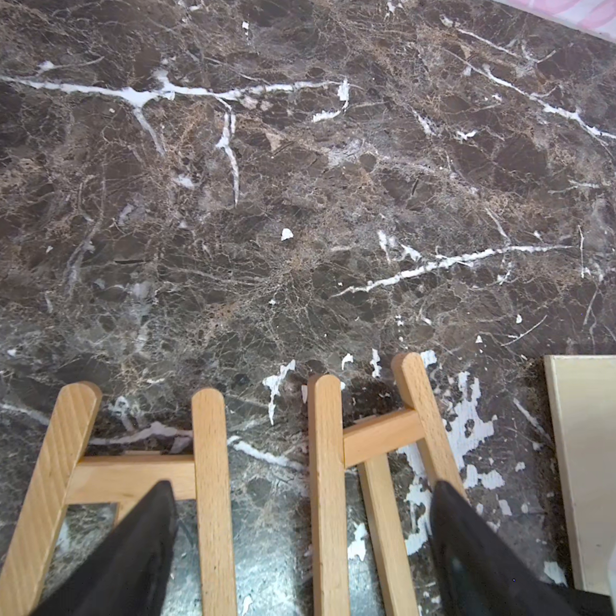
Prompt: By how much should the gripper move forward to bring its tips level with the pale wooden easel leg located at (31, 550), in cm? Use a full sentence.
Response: Only counting the approach direction, the pale wooden easel leg located at (31, 550) is forward of the fingertip plane by 4cm.

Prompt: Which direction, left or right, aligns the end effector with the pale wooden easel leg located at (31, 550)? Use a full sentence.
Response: In the photo, the pale wooden easel leg located at (31, 550) is found to the left of the gripper.

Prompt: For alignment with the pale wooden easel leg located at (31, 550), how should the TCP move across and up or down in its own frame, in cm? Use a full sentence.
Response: Aligning the claw with the pale wooden easel leg located at (31, 550) in the gripper's own frame takes 13cm to the left and 9cm down.

